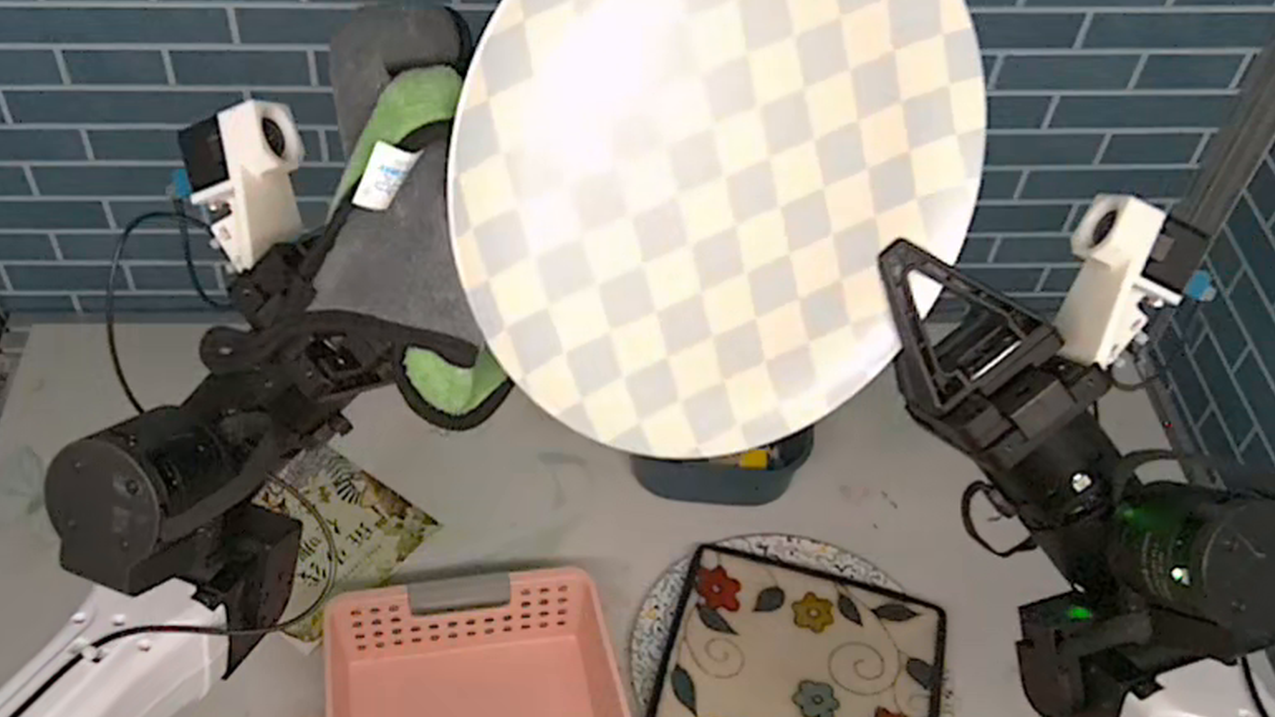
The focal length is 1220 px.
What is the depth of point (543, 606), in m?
0.96
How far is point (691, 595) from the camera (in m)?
1.00
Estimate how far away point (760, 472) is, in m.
1.08
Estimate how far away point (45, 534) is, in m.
1.07
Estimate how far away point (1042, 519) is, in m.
0.59
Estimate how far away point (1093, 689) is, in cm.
58.1
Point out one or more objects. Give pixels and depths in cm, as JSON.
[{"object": "round colourful squiggle plate", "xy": [653, 626], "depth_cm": 100.1}, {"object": "square floral plate black rim", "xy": [818, 692], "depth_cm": 95.7}]
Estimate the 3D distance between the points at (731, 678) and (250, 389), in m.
0.55
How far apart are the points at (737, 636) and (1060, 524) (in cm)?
43.4
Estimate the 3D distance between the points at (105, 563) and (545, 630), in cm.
52.5
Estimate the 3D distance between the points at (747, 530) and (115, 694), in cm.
66.0
